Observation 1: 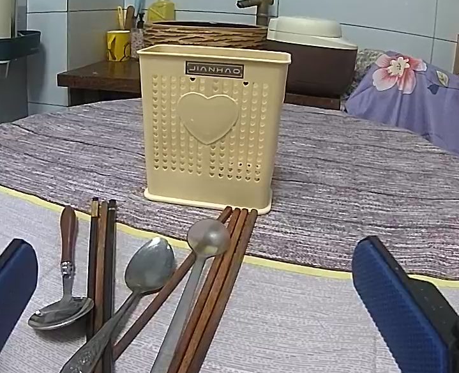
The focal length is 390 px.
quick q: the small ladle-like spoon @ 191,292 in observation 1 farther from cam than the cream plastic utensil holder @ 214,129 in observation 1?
no
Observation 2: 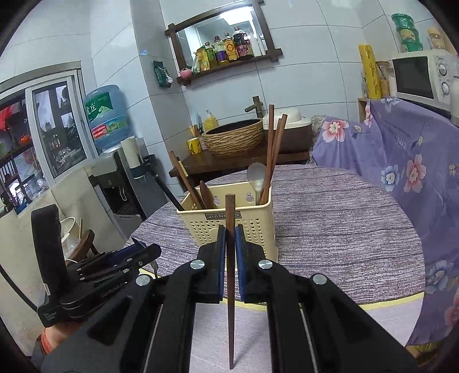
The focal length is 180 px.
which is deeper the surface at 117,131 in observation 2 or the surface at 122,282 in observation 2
the surface at 117,131 in observation 2
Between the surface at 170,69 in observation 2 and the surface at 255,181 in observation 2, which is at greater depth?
the surface at 170,69 in observation 2
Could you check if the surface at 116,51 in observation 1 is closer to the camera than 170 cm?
yes
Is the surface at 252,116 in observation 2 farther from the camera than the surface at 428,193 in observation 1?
yes
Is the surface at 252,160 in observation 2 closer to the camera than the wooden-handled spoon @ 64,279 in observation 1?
no
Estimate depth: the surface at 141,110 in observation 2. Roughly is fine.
93 cm
